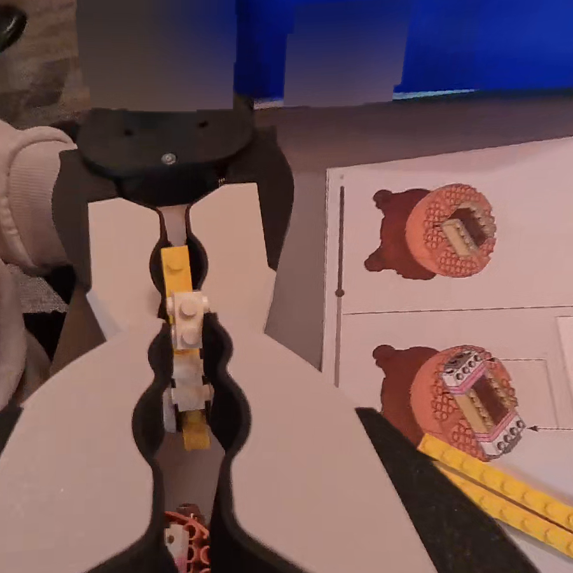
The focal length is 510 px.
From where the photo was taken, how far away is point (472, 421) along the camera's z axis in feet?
0.772

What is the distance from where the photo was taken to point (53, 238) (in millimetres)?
309

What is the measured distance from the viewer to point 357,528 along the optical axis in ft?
0.232

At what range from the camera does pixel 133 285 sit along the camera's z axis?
6.67 inches

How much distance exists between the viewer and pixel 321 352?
27.0cm

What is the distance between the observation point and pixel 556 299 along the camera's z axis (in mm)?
266

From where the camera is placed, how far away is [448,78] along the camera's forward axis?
326mm

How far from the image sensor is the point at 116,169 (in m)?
0.197

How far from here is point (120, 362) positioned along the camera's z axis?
0.328 feet
